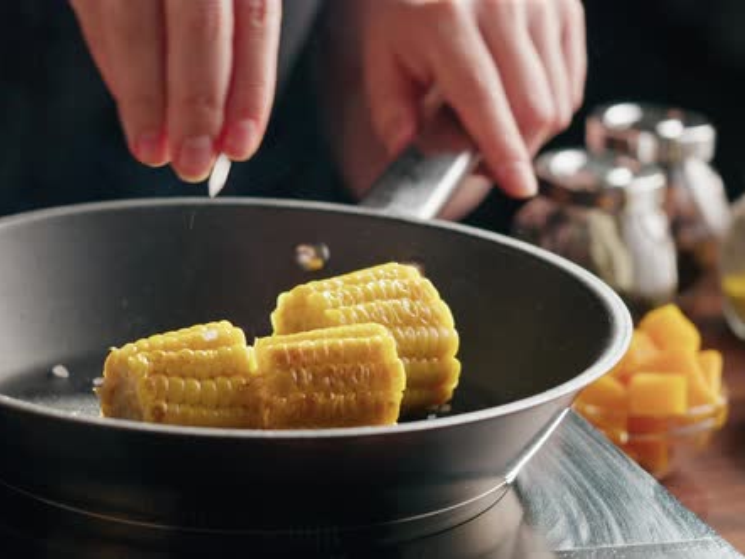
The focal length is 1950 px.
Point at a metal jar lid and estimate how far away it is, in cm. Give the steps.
Position in the image: (651, 132)
Endpoints: (587, 125), (715, 140)
Size in the image = sqrt((715 - 587)**2 + (140 - 125)**2) = 129 px
Real size ~ 6.3 cm
Distance from the camera = focal length * real size / size in the image = 1950 * 6.3 / 129 = 95.2 cm
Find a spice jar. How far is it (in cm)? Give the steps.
Position in the image: (680, 169)
Endpoints: (631, 103), (715, 268)
Size in the image = sqrt((715 - 631)**2 + (268 - 103)**2) = 185 px
Real size ~ 8.9 cm
Distance from the camera = focal length * real size / size in the image = 1950 * 8.9 / 185 = 93.8 cm
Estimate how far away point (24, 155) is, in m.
0.994
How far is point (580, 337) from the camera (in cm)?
63.3
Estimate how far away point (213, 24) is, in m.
0.640
